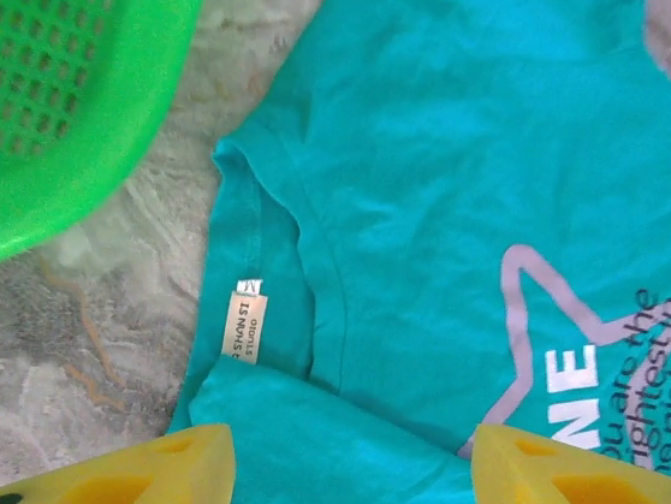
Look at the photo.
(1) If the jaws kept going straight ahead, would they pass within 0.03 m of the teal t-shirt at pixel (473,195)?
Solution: no
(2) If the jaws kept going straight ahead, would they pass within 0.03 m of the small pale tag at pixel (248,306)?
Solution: no
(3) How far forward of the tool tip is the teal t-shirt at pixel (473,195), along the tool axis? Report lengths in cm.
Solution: 16.9 cm
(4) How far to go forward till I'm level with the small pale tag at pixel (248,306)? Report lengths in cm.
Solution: 11.6 cm
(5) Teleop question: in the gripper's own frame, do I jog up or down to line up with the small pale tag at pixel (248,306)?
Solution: down
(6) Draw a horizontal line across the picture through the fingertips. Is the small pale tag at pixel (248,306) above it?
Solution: yes
